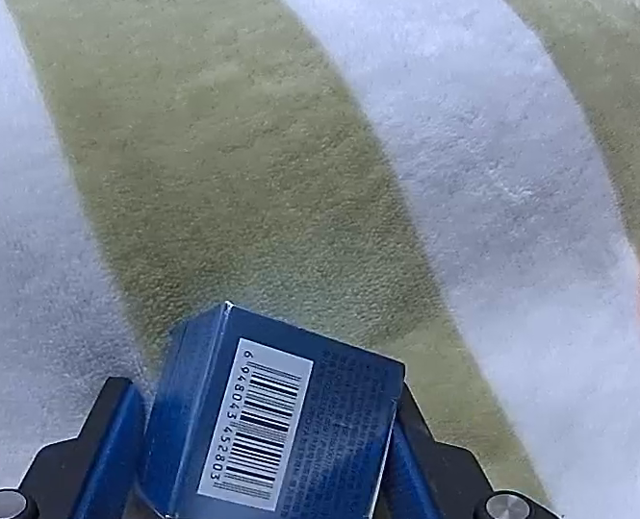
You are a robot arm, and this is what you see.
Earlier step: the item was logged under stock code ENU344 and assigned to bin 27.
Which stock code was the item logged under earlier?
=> The item was logged under stock code ENU344.
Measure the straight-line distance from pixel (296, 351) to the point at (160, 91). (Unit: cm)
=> 8.1
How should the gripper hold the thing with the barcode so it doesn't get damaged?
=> Squeeze it gently from its two opposite sides, just firmly enough to keep it from slipping without crushing it.
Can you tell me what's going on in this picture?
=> A gripper with blue-lined black jaws is around a dark blue box with a white barcode label, above a soft fabric with wide green and white stripes.
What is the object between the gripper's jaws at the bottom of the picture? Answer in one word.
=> Box
